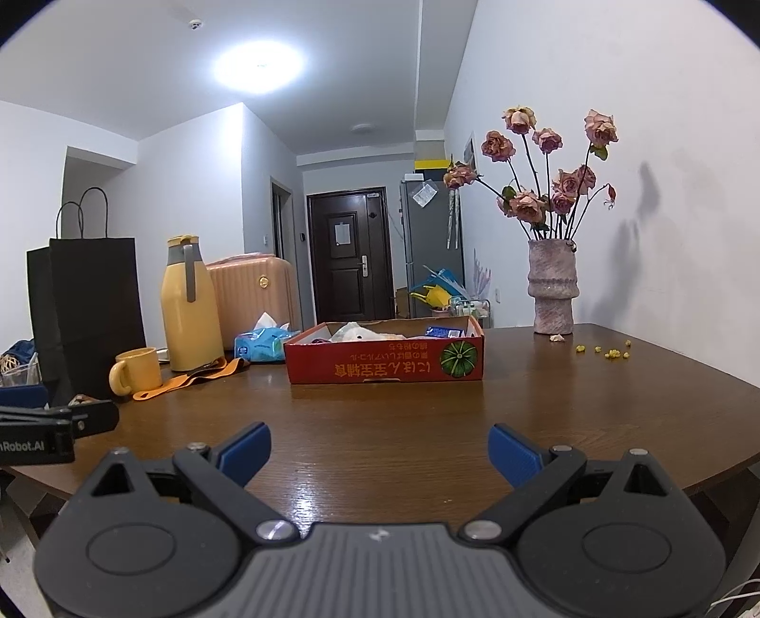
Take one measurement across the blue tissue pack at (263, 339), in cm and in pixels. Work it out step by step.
True size ≈ 11.0 cm
Edges: (253, 363), (273, 319)
Apparent size = √((273 - 253)² + (363 - 319)²) = 48 px
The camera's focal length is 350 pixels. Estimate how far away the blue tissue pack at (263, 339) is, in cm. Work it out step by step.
Distance from the camera = focal length · true size / apparent size = 350 · 11.0 / 48 = 80.2 cm
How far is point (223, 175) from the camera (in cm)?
277.5
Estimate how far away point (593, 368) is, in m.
0.53
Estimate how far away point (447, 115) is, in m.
3.06
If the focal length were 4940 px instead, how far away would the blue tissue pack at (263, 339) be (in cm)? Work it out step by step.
Distance from the camera = focal length · true size / apparent size = 4940 · 11.0 / 48 = 1132.1 cm
